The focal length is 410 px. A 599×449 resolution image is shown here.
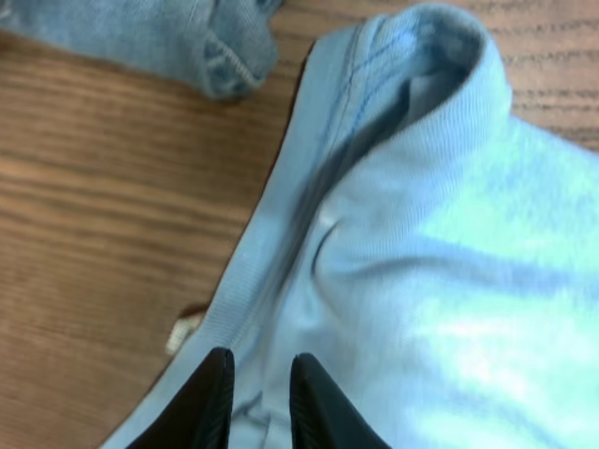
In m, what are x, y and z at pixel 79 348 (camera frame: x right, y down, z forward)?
(-0.088, 0.050, 0.155)

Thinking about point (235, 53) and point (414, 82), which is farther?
point (414, 82)

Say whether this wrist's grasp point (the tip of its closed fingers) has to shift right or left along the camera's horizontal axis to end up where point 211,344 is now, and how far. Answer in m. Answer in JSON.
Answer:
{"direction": "left", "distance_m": 0.024}

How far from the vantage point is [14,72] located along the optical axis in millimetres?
138

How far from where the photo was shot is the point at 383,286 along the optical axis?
13.1 cm

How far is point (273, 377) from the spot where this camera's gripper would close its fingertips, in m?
0.052

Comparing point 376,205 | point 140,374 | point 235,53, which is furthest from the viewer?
point 140,374

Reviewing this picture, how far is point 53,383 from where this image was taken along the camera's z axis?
0.158 m

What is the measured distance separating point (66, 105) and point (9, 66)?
2.6 cm

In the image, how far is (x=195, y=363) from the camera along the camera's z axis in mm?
150

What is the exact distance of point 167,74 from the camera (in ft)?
0.366

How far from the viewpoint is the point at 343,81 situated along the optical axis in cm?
13.0

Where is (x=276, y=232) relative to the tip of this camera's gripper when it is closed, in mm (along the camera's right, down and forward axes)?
(1, -31, 46)

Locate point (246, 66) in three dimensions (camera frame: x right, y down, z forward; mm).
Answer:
(-14, -42, 107)

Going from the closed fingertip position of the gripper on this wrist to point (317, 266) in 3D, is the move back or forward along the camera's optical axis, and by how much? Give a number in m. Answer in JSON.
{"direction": "forward", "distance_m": 0.042}

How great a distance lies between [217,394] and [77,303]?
109mm

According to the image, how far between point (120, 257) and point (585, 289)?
158 millimetres

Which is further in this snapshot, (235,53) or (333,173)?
(333,173)

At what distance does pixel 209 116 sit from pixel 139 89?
0.027 meters

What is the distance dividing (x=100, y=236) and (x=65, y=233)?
14 millimetres

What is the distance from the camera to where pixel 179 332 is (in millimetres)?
151

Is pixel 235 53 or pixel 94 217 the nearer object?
pixel 235 53

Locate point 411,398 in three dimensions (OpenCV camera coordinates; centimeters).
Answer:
(3.6, 5.7, 13.4)

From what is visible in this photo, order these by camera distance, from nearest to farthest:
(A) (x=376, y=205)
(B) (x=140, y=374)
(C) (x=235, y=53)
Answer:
(C) (x=235, y=53)
(A) (x=376, y=205)
(B) (x=140, y=374)

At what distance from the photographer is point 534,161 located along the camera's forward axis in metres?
0.129

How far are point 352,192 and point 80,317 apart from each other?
115mm

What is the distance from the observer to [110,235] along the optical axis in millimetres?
146
